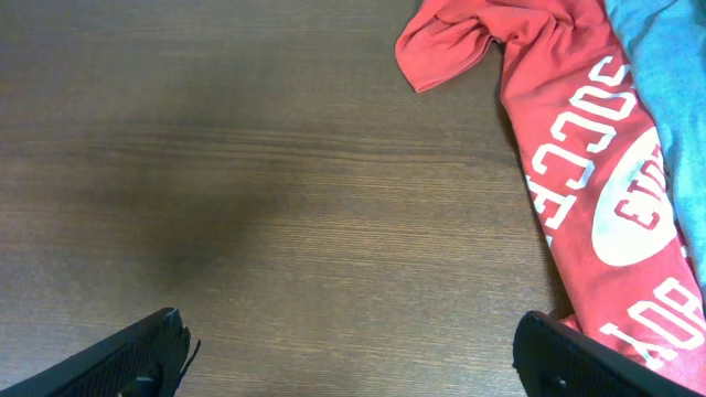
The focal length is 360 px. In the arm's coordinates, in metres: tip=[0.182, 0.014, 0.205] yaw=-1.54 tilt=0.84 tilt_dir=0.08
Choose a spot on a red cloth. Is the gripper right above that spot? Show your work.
Red cloth: pixel (581, 121)
Going straight down, the gripper lands at: (364, 346)
Error right in the image ~ 0.201 m
Error up in the image ~ 0.190 m
Image right, in the arm's axes = (cos(yaw), sin(yaw)) = (cos(-1.54), sin(-1.54)) = (0.031, -1.000)
Image up, in the arm's axes = (-sin(yaw), cos(yaw)) = (1.000, 0.031)
Move = error right * image right + error up * image up = 0.201 * (0.031, -1.000) + 0.190 * (1.000, 0.031) = (0.196, -0.195) m
Target = tip + move = (0.182, 0.014) + (0.196, -0.195) = (0.378, -0.181) m
Distance to move = sqrt(0.196**2 + (-0.195)**2) = 0.276 m
Lined up (within 0.02 m)? 0.276 >= 0.02, so no
